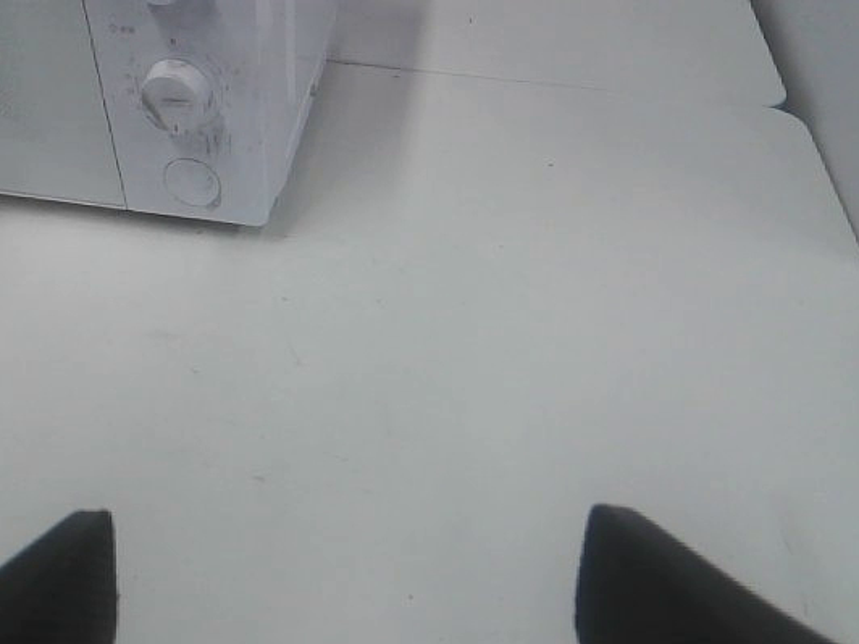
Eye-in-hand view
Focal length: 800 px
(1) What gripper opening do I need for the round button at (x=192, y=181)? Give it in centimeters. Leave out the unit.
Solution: 3.5
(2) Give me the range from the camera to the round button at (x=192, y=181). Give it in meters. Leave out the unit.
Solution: 0.500
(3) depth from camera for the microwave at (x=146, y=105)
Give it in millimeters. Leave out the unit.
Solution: 446
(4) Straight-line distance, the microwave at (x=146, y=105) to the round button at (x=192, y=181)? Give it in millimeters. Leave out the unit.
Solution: 64
